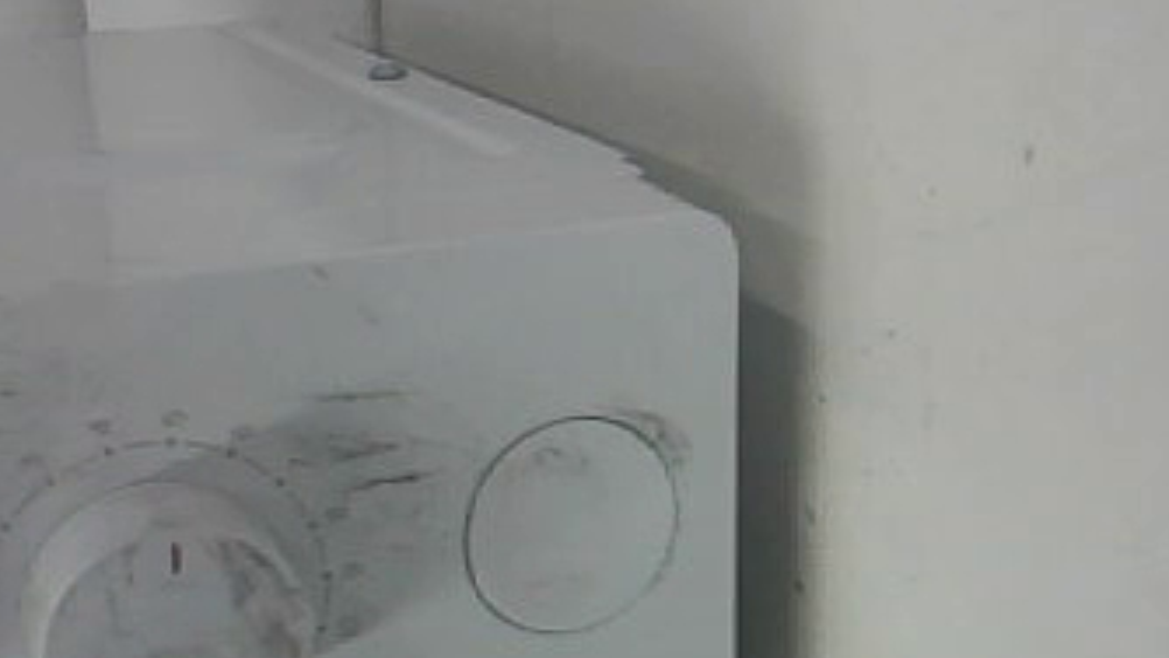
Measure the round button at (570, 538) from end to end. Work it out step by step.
True span ≈ 3.4 cm
Edge pixels: (570, 418), (570, 631)
Apparent span = 631 − 418 = 213 px
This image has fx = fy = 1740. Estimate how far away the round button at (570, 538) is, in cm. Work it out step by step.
Distance from the camera = focal length × true span ÷ apparent span = 1740 × 3.4 ÷ 213 = 27.8 cm
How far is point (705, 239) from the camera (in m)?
0.261
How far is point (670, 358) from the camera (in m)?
0.265
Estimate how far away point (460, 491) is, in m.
0.258
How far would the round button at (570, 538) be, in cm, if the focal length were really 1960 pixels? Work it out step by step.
Distance from the camera = focal length × true span ÷ apparent span = 1960 × 3.4 ÷ 213 = 31.3 cm
